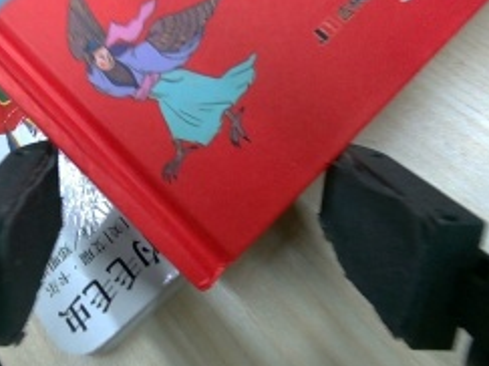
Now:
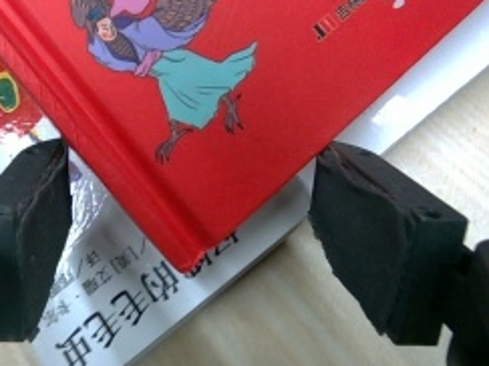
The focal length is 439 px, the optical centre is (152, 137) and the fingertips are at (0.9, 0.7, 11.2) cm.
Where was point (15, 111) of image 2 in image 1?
[10, 103]
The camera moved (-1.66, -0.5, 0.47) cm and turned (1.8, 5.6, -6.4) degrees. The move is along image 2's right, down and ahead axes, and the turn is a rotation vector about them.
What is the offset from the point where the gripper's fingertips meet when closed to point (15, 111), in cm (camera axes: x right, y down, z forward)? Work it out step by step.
Same point in image 1: (10, 103)
Lens distortion: small
With the camera's turn undone = (10, 103) rotated by (-1.8, -5.6, 6.4) degrees = (-34, 97)
Parallax in x = -34 − 15 = -49 px
Pixels from centre = -34 − 152 = -186 px
Depth = (focal length × move right − pixels from centre × move ahead) ÷ parallax = (439 × (-1.66) − (-186) × 0.47) ÷ (-49) = (-728.74 − (-87.42)) ÷ (-49) = -641.32 ÷ (-49) = 13.1 cm
Right of the camera = (x − centre x) × depth ÷ focal length = (15 − 152) × 13.1 ÷ 439 = -4.1 cm
Down from the camera = (y − centre y) × depth ÷ focal length = (111 − 137) × 13.1 ÷ 439 = -0.8 cm
From the fingertips = (right, down, depth) − fingertips = (-4.1, -0.8, 13.1) − (0.9, 0.7, 11.2) = (-5.0, -1.5, 1.9) cm
Between the fingers? no
